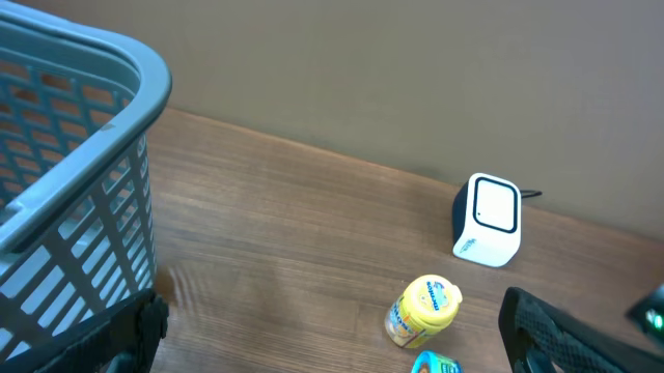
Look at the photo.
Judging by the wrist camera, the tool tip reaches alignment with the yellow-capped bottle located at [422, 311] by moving down.
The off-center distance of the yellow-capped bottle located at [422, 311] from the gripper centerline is 0.10 m right.
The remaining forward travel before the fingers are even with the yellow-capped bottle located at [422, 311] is 0.19 m.
